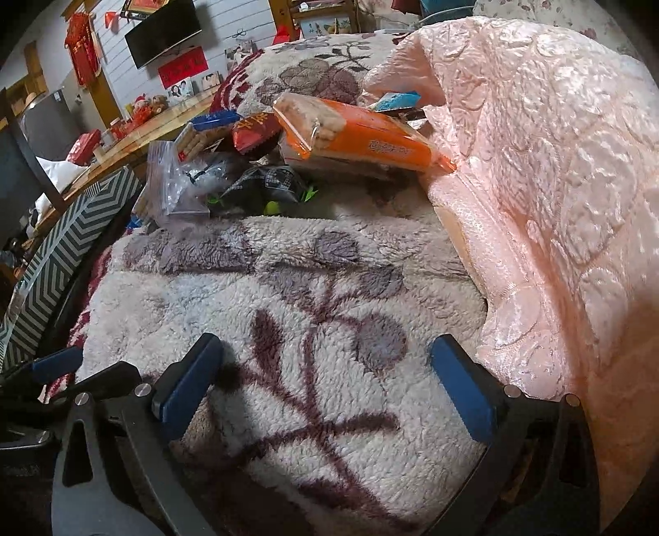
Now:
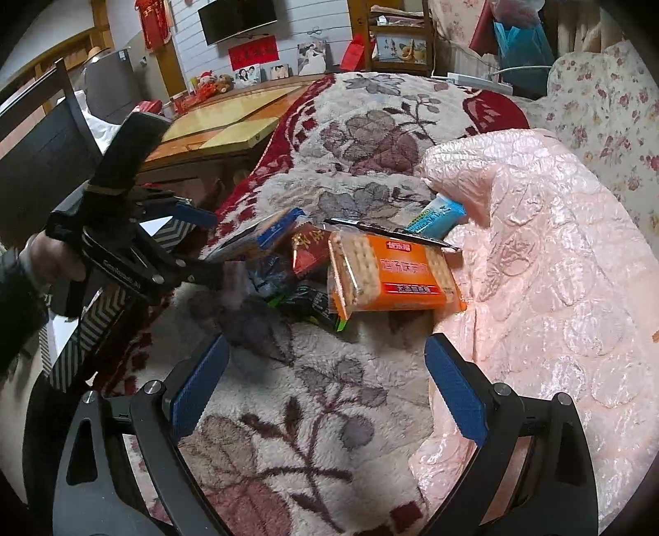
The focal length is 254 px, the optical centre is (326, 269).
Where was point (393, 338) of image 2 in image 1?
[382, 210]
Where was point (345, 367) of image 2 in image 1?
[328, 243]
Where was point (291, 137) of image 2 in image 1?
[227, 104]
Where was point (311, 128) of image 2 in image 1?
[245, 90]
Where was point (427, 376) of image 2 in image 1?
[447, 233]
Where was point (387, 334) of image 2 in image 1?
[374, 208]
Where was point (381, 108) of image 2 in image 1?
[312, 56]
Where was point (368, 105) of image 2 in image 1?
[299, 58]
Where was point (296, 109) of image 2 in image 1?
[229, 81]
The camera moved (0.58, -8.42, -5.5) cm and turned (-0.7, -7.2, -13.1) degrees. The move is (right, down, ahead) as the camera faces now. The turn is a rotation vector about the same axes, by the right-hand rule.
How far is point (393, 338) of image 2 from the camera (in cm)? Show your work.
Same point in image 1: (382, 210)
Lens distortion: small
Corrected for the turn = (382, 210) rotated by (0.7, 7.2, 13.1) degrees = (430, 223)
Disparity in y = 223 - 338 = -115 px
Pixels from centre = 223 - 269 = -46 px
Depth = (focal length * move down - pixels from centre * move ahead) / disparity = (254 * (-8.42) - (-46) * (-5.5)) / (-115) = (-2138.68 - 253) / (-115) = -2391.68 / (-115) = 20.8 cm
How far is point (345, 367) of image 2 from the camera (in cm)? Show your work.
Same point in image 1: (328, 243)
Lens distortion: small
Corrected for the turn = (328, 243) rotated by (0.7, 7.2, 13.1) degrees = (366, 244)
Disparity in y = 244 - 367 = -123 px
Pixels from centre = 244 - 269 = -25 px
Depth = (focal length * move down - pixels from centre * move ahead) / disparity = (254 * (-8.42) - (-25) * (-5.5)) / (-123) = (-2138.68 - 137.5) / (-123) = -2276.18 / (-123) = 18.5 cm
